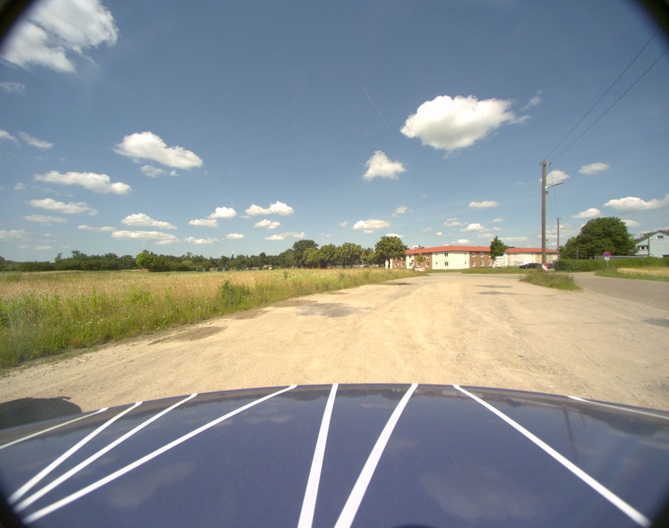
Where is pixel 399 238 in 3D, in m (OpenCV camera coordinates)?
(16.83, -7.37, 62.30)

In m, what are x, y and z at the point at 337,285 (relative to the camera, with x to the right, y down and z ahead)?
(0.11, 1.29, 16.59)

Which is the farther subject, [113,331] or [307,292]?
[307,292]

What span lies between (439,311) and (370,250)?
66.2 metres

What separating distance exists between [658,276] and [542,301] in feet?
59.9

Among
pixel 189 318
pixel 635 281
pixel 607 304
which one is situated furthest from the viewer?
pixel 635 281

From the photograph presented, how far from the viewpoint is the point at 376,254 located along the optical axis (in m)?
66.7

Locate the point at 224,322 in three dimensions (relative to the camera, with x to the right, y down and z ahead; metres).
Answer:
(-3.61, 1.80, 7.61)

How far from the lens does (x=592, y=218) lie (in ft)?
250

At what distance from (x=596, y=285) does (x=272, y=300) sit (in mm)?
18343

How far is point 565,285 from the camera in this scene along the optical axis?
12.9 m

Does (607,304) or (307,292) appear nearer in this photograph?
(607,304)

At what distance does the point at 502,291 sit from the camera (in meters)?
12.9

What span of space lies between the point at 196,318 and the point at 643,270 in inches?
1388

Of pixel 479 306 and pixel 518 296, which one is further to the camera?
pixel 518 296

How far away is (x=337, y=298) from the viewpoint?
1226 cm

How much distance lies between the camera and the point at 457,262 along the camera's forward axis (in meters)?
68.4

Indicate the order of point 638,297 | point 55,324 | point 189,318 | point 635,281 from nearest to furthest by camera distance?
point 55,324 < point 189,318 < point 638,297 < point 635,281

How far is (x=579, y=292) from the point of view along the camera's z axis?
11.6m

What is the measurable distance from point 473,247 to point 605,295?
71.8 metres

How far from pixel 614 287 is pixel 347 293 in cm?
1432

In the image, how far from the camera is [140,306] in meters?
6.98

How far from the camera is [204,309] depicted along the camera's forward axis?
7.89 meters
